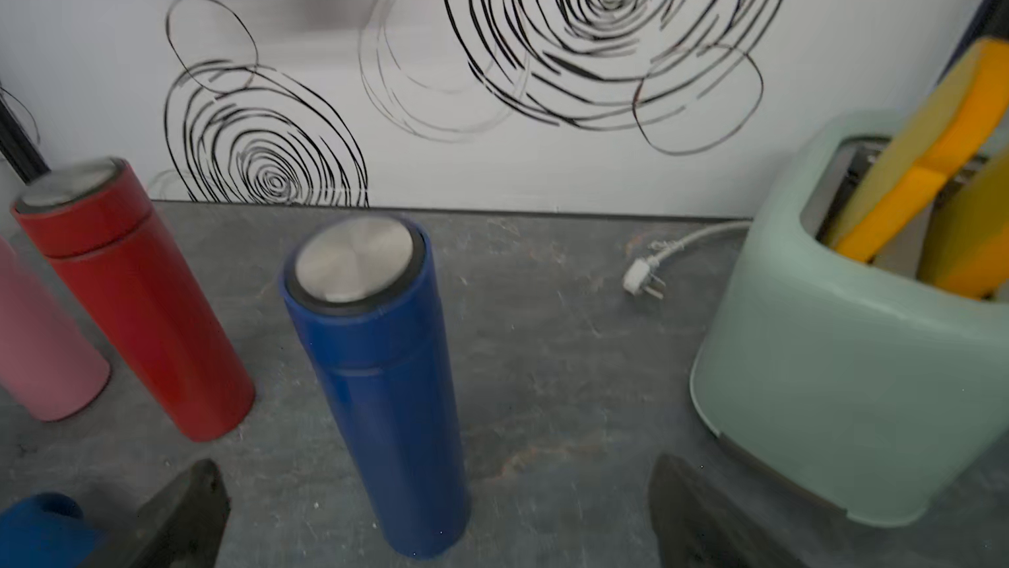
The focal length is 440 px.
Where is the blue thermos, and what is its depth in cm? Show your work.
Location: (389, 380)
Endpoints: (327, 399), (451, 376)
Span in pixels = √((451 − 327)² + (399 − 376)²) = 126 px
Real span ≈ 5.7 cm
Depth = focal length × real span / span in pixels = 440 × 5.7 / 126 = 19.9 cm
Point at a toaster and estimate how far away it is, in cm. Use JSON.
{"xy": [860, 380], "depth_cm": 22.6}
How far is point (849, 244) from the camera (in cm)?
23.2
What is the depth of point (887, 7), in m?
0.394
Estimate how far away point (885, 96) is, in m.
0.432
